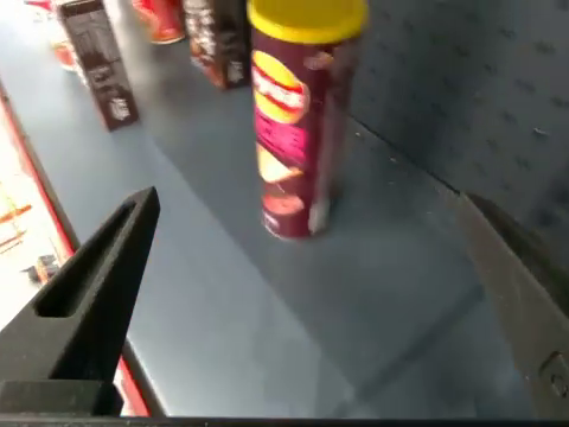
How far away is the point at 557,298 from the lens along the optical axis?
0.08m

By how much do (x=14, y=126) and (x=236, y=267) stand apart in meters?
0.35

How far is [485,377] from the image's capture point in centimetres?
31.1

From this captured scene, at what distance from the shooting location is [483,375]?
313 millimetres

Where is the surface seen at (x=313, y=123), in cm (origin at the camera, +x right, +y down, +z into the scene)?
(2.0, -6.2, 26.7)

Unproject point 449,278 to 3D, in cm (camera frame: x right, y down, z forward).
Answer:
(15.6, 6.1, 36.8)

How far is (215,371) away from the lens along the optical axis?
30.8cm

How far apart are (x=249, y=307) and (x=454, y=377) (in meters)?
0.18

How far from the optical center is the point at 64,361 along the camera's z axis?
0.224ft

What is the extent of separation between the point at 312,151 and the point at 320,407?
193mm

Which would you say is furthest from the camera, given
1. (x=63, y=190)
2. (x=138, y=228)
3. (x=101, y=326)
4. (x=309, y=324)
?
(x=63, y=190)

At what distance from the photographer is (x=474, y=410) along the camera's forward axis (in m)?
0.29

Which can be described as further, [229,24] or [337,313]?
[229,24]

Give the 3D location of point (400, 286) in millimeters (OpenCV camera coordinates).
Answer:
(107, 68, 362)

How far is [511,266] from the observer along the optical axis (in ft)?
0.30

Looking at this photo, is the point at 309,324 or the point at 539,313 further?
the point at 309,324

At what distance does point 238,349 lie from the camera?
1.051 feet

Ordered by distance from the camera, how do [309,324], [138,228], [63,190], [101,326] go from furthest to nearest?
[63,190], [309,324], [138,228], [101,326]

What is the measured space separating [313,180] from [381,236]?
0.12 m

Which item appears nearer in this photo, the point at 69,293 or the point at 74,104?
the point at 69,293

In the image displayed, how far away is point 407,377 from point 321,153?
0.625ft

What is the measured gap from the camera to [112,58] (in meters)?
0.42

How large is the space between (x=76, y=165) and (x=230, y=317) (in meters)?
0.26
